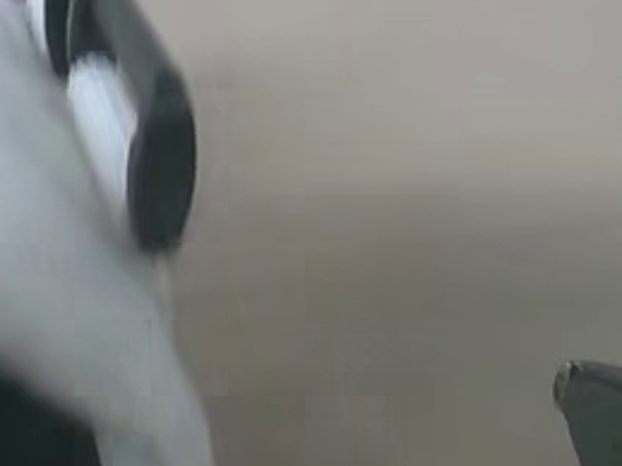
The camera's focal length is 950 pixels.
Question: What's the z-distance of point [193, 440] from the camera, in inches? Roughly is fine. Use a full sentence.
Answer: The camera is separated from point [193, 440] by 3 inches.

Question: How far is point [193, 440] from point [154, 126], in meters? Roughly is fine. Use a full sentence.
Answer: Point [193, 440] and point [154, 126] are 0.03 meters apart.

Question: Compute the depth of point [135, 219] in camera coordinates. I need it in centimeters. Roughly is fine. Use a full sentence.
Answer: Looking through the camera, point [135, 219] is about 9 centimeters away.

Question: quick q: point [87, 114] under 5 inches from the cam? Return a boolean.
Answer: True

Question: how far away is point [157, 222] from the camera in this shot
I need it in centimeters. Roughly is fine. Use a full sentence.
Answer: The camera is separated from point [157, 222] by 9 centimeters.

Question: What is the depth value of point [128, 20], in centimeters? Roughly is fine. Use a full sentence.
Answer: Point [128, 20] lies at roughly 11 centimeters from the camera.

